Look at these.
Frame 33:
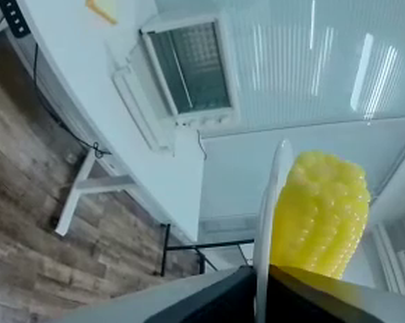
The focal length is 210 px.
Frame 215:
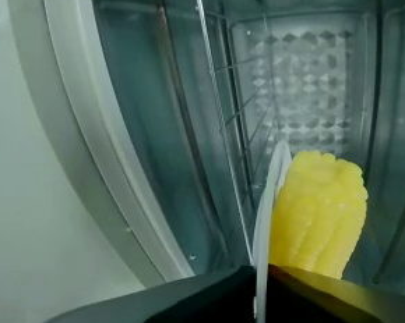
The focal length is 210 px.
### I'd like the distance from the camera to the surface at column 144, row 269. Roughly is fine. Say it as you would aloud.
twenty centimetres

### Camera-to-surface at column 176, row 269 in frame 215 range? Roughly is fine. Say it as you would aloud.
twenty-one centimetres

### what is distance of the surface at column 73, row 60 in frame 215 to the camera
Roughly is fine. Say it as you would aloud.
thirteen centimetres

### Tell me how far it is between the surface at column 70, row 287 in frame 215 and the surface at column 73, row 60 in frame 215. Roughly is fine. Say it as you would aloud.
sixteen centimetres

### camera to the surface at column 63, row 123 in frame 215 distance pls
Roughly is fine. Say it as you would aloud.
fourteen centimetres

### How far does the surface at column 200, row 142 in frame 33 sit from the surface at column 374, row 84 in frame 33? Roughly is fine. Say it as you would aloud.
one hundred nine centimetres

